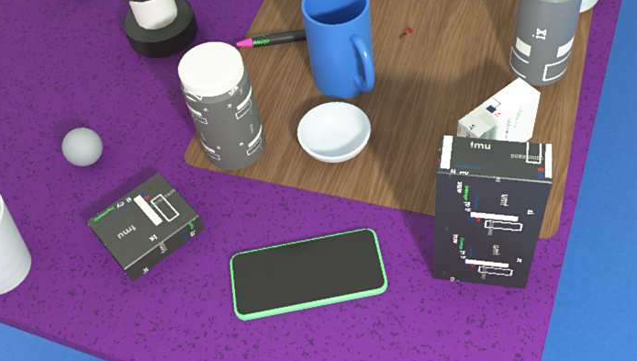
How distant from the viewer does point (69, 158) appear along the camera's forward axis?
0.826m

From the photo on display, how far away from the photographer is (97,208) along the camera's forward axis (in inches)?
32.11

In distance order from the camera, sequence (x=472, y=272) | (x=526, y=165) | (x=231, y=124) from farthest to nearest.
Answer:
(x=231, y=124), (x=472, y=272), (x=526, y=165)

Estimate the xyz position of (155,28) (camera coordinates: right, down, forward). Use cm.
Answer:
(-20.0, -18.6, 91.9)

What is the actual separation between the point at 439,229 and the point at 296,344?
0.574 ft

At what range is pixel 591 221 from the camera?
1508mm

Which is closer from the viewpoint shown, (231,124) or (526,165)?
(526,165)

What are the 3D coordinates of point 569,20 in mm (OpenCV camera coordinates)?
(260, -165, 764)

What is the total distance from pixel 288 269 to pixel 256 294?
40 millimetres

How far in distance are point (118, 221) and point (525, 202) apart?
0.410 meters

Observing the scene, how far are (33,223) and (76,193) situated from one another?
0.178 ft

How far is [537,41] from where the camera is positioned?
2.583 ft

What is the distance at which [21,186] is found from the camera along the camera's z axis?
2.770ft

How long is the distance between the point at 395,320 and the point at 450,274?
68 millimetres

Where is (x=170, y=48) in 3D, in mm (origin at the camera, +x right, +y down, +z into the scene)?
(-183, -163, 925)

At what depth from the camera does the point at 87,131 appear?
0.829m

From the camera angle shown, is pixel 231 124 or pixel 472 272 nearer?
pixel 472 272

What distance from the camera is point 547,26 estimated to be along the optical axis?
76.6 cm

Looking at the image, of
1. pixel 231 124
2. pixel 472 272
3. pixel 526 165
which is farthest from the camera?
pixel 231 124

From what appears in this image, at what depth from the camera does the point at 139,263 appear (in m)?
0.744

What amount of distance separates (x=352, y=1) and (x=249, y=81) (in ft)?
0.552

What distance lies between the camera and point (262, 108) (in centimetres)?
87.1

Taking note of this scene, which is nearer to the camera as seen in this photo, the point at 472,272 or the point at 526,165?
the point at 526,165
